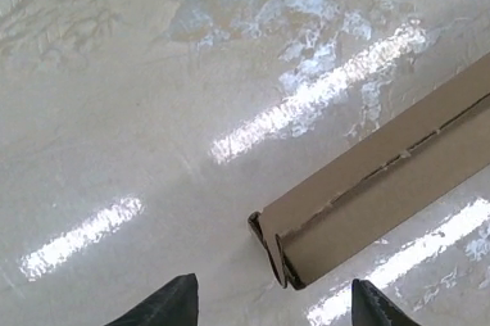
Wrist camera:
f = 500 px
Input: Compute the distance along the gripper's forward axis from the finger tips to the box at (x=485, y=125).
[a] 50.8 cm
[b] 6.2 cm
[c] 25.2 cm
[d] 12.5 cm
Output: [b] 6.2 cm
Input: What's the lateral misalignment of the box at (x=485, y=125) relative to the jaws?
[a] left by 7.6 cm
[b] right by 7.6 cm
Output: [b] right by 7.6 cm
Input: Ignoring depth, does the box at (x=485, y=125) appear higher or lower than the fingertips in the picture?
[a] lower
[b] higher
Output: [b] higher
